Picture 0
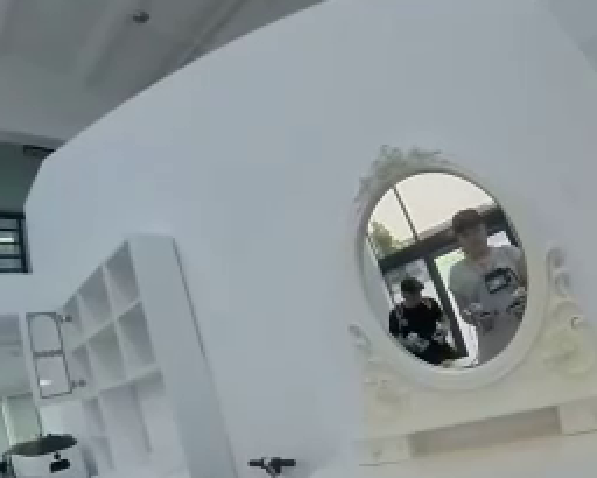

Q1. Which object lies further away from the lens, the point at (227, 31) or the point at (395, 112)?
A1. The point at (227, 31).

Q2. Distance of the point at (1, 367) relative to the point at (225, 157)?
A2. 3.21 m.

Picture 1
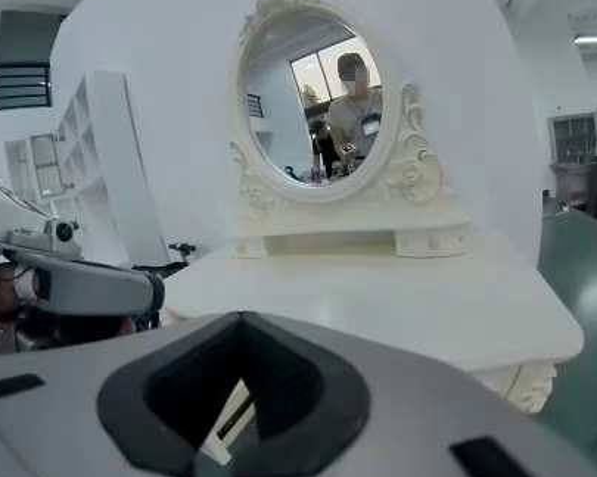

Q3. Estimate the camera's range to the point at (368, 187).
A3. 0.64 m.

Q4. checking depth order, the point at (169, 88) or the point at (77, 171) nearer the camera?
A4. The point at (169, 88).

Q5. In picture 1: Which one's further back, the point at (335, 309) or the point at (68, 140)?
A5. The point at (68, 140).

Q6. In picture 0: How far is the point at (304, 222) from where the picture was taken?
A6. 1.30 m.

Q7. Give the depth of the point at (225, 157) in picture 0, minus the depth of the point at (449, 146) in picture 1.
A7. 1.04 m.

